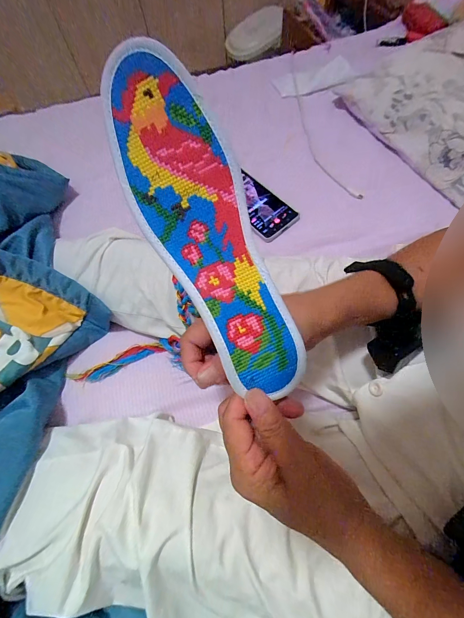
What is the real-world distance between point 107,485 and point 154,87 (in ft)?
1.092

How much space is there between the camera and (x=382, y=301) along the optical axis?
0.253 metres

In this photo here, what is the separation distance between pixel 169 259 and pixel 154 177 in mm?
56

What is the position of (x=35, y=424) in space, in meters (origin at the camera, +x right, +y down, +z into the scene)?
(-0.224, 0.132, 0.331)

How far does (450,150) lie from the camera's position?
1.593ft

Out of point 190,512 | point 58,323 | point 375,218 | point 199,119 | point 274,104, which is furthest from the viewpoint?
point 274,104

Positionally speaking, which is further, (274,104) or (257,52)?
(257,52)

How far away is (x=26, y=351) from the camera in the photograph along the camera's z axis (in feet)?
1.122

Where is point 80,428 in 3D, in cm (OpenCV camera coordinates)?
(-18.3, 14.4, 34.9)

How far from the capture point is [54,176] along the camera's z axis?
1.598ft

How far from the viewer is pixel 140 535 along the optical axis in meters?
0.235

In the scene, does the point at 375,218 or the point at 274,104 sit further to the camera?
the point at 274,104

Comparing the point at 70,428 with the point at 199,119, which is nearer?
the point at 199,119

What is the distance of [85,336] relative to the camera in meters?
0.405

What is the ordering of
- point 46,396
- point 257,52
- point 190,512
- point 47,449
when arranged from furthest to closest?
1. point 257,52
2. point 46,396
3. point 47,449
4. point 190,512

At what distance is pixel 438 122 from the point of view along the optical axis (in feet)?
1.615

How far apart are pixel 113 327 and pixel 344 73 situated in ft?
2.586

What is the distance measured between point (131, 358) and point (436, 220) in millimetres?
529

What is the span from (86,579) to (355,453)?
0.269m

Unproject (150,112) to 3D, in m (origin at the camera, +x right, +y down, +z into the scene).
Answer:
(-0.052, -0.125, 0.184)

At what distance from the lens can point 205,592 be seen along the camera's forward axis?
241 mm

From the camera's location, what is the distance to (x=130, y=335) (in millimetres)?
419

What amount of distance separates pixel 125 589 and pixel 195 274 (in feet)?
0.962
